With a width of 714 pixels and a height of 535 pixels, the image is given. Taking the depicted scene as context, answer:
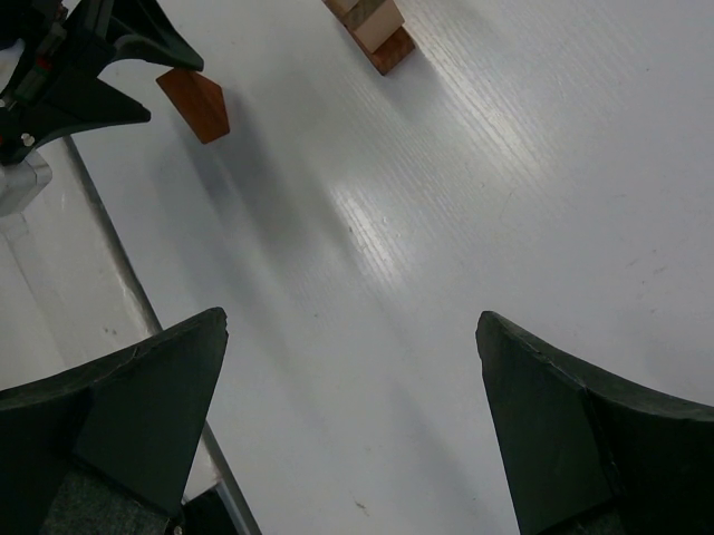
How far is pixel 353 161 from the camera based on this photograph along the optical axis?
0.314 metres

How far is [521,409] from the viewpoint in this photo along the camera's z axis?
106 millimetres

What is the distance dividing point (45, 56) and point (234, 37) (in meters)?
0.170

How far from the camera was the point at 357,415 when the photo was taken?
30.9cm

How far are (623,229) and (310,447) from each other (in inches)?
10.02

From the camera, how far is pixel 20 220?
463 millimetres

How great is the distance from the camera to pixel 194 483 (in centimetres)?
35.8

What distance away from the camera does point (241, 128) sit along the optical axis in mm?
353

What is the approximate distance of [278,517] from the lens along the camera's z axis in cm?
33.3

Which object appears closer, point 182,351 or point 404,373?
point 182,351

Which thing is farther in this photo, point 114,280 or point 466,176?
point 114,280

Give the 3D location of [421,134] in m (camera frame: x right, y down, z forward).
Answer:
(0.037, -0.088, 0.295)

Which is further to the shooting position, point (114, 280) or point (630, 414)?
point (114, 280)

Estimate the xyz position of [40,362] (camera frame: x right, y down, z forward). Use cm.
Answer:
(-34.5, 10.4, 46.0)

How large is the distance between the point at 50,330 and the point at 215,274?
230 mm

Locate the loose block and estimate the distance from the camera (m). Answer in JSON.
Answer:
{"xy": [196, 103], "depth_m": 0.344}

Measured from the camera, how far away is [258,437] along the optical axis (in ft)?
1.120

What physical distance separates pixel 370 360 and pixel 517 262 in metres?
0.118
